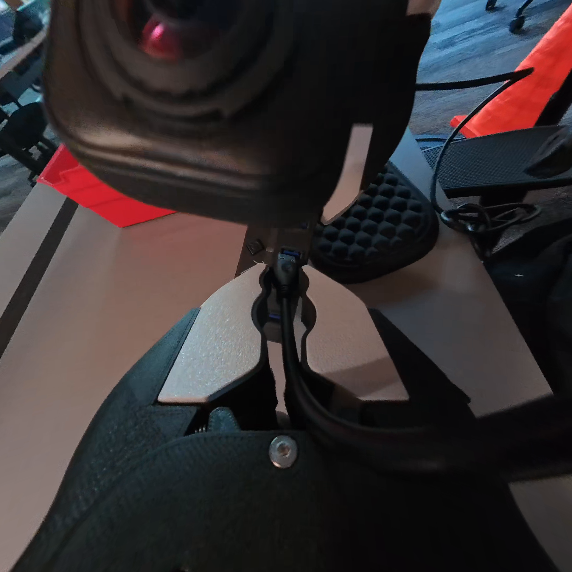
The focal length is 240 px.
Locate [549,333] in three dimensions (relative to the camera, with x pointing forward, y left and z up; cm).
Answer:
(20.1, -22.1, -4.0)

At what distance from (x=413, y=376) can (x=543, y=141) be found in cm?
41.7

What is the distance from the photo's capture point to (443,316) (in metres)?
0.193

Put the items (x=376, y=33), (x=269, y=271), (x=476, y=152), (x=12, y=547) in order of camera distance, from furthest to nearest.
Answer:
1. (x=476, y=152)
2. (x=12, y=547)
3. (x=269, y=271)
4. (x=376, y=33)

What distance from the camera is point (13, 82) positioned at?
4.976 feet

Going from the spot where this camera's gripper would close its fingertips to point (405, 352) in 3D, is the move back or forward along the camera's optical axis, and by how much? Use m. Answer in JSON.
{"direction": "back", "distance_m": 0.068}

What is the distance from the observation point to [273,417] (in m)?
0.192

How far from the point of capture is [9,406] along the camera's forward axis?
27.1cm

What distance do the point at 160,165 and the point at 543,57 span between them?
1.435m

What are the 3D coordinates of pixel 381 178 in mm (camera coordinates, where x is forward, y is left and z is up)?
(251, -100, 113)

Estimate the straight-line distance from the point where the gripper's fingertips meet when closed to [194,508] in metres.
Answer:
0.114

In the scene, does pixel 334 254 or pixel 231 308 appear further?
pixel 334 254

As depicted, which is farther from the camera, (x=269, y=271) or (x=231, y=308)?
(x=269, y=271)

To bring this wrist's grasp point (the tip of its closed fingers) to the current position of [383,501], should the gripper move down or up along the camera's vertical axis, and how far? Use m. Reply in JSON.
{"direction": "down", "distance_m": 0.048}

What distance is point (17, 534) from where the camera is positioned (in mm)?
204

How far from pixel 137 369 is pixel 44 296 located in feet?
1.359

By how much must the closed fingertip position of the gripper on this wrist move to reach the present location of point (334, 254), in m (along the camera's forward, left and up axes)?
(0.082, -0.046, 0.020)

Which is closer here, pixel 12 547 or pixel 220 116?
pixel 220 116

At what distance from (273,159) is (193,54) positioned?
0.046 ft

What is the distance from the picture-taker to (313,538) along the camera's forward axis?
39 mm

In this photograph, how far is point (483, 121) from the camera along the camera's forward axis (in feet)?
3.308

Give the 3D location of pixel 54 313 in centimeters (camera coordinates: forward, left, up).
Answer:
(32.6, 31.4, -3.7)

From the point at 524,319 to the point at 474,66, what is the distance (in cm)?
199.5

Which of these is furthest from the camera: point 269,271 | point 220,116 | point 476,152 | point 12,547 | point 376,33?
point 476,152

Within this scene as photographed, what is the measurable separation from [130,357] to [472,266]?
0.342 metres

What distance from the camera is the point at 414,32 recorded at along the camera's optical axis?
7.8 centimetres

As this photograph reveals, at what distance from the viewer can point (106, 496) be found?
0.044m
